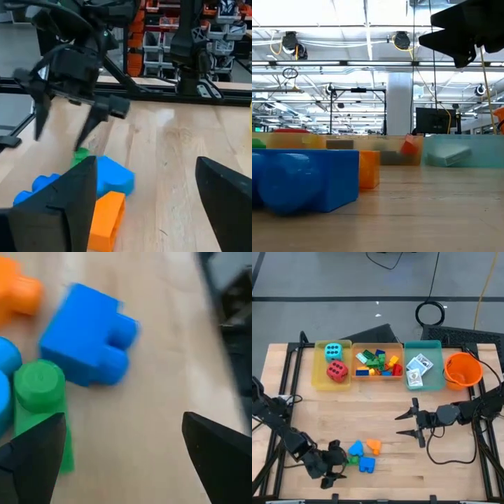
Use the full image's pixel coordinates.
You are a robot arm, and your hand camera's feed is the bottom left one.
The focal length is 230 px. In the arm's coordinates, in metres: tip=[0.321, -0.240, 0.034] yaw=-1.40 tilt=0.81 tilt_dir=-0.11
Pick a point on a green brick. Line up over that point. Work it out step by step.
Green brick: at (40, 388)
Where the gripper would land: (99, 434)
Gap right in the image ≈ -0.040 m
Gap up in the image ≈ 0.012 m
Image right, in the arm's axes = (cos(yaw), sin(yaw)) = (cos(-1.40), sin(-1.40)) = (0.170, -0.985)
Image up, in the arm's axes = (-sin(yaw), cos(yaw)) = (0.985, 0.170)
Move = gap right × image right + gap up × image up = -0.040 × (0.170, -0.985) + 0.012 × (0.985, 0.170) = (0.005, 0.041) m
New position = tip + move = (0.321, -0.240) + (0.005, 0.041) = (0.326, -0.199) m
Length of the move = √(0.005² + 0.041²) = 0.041 m
Lined up to begin with (within 0.02 m)? 0.041 ≥ 0.02, so no
